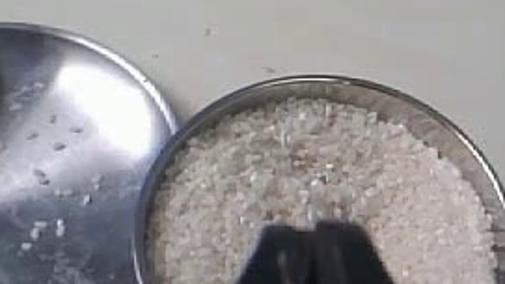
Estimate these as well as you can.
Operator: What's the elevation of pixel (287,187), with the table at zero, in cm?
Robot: 5.4 cm
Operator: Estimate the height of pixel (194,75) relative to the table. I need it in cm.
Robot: 0.0 cm
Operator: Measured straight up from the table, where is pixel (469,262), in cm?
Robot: 5.5 cm
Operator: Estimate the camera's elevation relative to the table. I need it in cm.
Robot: 35.0 cm
